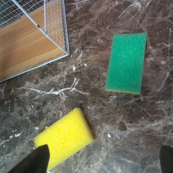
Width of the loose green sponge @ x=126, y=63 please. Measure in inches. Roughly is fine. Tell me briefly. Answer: Width-wise, the loose green sponge @ x=126, y=63 comes in at 3 in.
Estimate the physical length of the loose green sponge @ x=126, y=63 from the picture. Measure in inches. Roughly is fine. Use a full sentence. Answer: The overall length of the loose green sponge @ x=126, y=63 works out to 5 in.
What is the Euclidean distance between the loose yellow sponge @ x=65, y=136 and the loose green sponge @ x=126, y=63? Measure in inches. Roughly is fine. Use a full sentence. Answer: Taking depth into account, the loose yellow sponge @ x=65, y=136 and the loose green sponge @ x=126, y=63 are 7 in apart.
